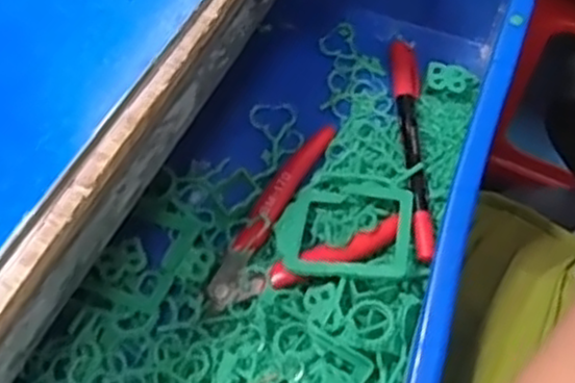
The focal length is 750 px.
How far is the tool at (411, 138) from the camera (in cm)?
42.3
